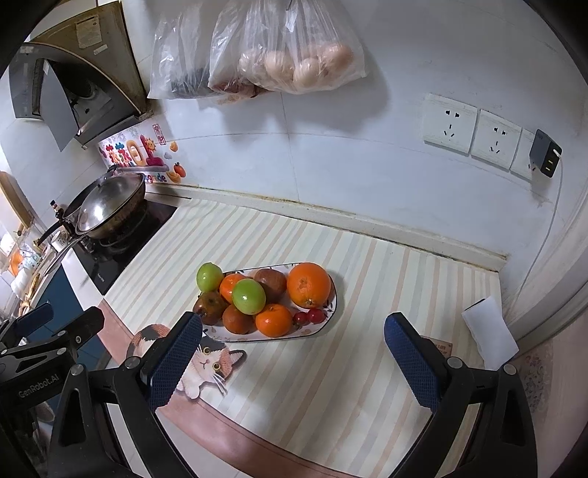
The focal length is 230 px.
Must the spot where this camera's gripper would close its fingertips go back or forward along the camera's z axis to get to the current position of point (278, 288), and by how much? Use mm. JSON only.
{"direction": "forward", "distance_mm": 277}

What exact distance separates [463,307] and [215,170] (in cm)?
72.9

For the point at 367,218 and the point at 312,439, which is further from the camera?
the point at 367,218

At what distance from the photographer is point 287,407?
309 mm

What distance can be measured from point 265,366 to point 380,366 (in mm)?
200

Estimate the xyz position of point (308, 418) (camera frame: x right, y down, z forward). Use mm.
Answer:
(25, 272, 293)

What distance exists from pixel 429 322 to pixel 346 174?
13.47 inches

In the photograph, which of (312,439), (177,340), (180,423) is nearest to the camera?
(177,340)

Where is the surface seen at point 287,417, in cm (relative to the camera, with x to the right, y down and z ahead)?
(-0.8, 27.2, 29.8)

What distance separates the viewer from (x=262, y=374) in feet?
1.164

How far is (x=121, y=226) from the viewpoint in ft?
1.892

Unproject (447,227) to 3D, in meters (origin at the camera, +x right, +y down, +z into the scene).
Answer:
(0.338, -0.048, 0.413)

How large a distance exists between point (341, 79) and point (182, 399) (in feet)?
1.972

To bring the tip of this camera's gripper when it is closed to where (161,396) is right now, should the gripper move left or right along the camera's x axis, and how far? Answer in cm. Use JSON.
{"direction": "left", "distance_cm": 5.2}

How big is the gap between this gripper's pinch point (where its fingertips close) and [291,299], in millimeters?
264

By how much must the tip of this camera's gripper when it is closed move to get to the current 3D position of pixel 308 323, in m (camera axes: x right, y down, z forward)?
(0.027, 0.097, 0.266)

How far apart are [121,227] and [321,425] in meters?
0.754

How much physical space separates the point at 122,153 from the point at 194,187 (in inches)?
20.35

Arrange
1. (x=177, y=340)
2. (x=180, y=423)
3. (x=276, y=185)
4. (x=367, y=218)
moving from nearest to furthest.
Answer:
(x=177, y=340) → (x=180, y=423) → (x=367, y=218) → (x=276, y=185)

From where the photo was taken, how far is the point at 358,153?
0.399m

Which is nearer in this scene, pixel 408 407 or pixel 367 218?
pixel 408 407

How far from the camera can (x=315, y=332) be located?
36.7 centimetres

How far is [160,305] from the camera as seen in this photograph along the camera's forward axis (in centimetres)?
47.5

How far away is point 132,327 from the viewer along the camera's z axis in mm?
440

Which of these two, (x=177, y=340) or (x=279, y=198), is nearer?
(x=177, y=340)

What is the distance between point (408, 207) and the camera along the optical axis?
0.432 m

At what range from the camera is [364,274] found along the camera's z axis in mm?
460
